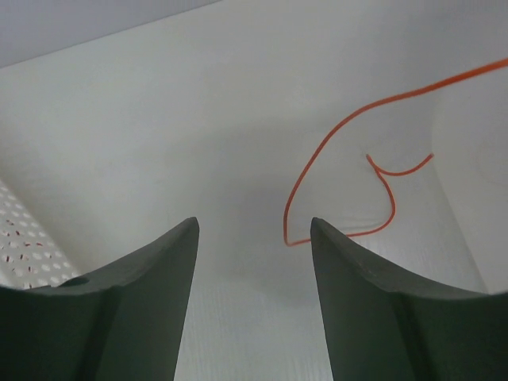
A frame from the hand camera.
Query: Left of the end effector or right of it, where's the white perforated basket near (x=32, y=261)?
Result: left
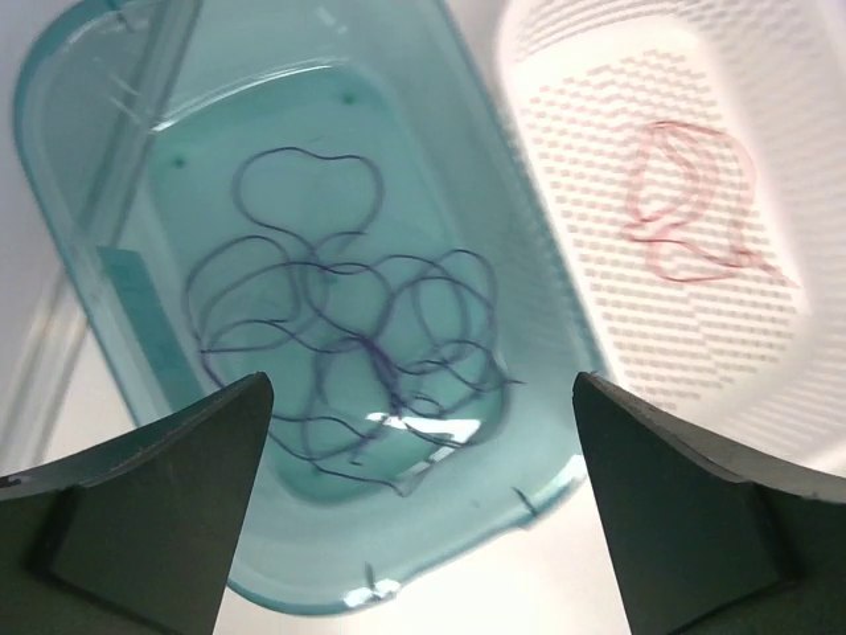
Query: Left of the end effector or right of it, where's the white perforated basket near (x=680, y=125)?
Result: right
